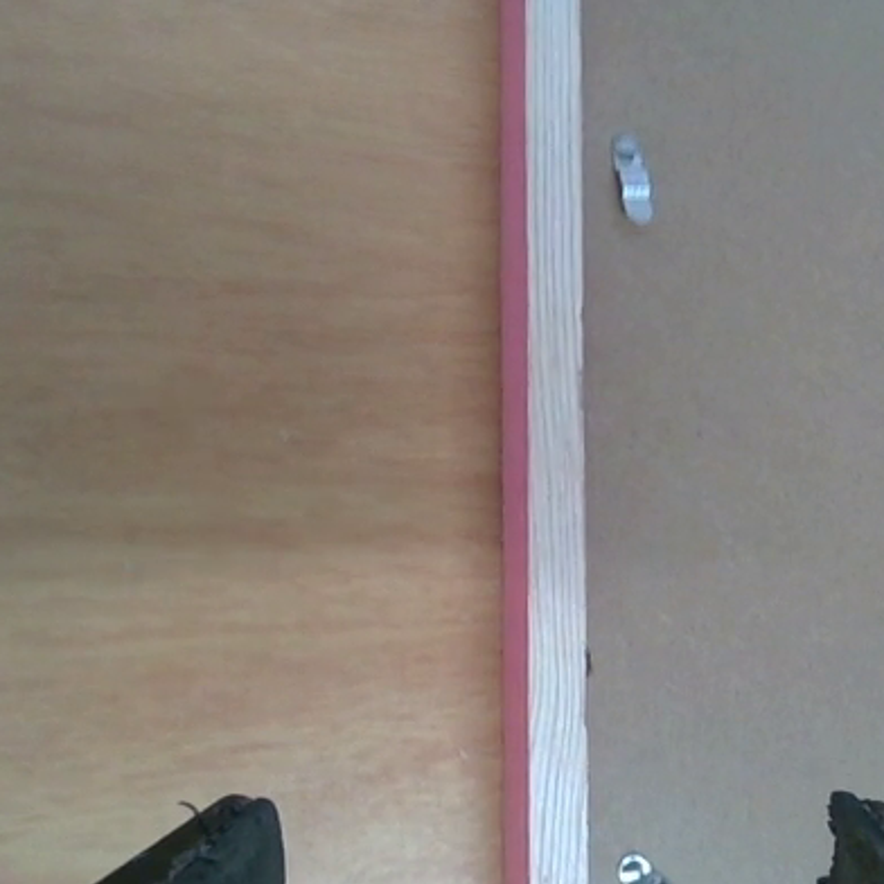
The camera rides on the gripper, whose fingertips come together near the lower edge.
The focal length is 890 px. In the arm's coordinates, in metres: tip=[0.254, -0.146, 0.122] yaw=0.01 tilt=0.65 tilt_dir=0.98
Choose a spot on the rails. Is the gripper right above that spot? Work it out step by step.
Rails: pixel (632, 181)
Where the gripper would land: (354, 710)
Offset right in the picture ≈ 0.064 m
Offset up in the picture ≈ 0.133 m
Picture right, in the arm's axes = (cos(yaw), sin(yaw)) = (cos(0.01), sin(0.01)) = (1.000, 0.010)
Picture up, in the arm's axes = (-sin(yaw), cos(yaw)) = (-0.010, 1.000)
Move = offset right × picture right + offset up × picture up = 0.064 × (1.000, 0.010) + 0.133 × (-0.010, 1.000) = (0.063, 0.134) m
Goal = tip + move = (0.254, -0.146) + (0.063, 0.134) = (0.317, -0.012) m
Length of the move = √(0.063² + 0.134²) = 0.148 m
Lined up (within 0.02 m)? 0.148 ≥ 0.02, so no
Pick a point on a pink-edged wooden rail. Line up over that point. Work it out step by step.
Pink-edged wooden rail: pixel (553, 452)
Where the gripper would land: (354, 710)
Offset right in the picture ≈ 0.043 m
Offset up in the picture ≈ 0.062 m
Picture right, in the arm's axes = (cos(yaw), sin(yaw)) = (cos(0.01), sin(0.01)) = (1.000, 0.010)
Picture up, in the arm's axes = (-sin(yaw), cos(yaw)) = (-0.010, 1.000)
Move = offset right × picture right + offset up × picture up = 0.043 × (1.000, 0.010) + 0.062 × (-0.010, 1.000) = (0.042, 0.062) m
Goal = tip + move = (0.254, -0.146) + (0.042, 0.062) = (0.296, -0.084) m
Length of the move = √(0.042² + 0.062²) = 0.075 m
Lined up to begin with (within 0.02 m)? 0.075 ≥ 0.02, so no
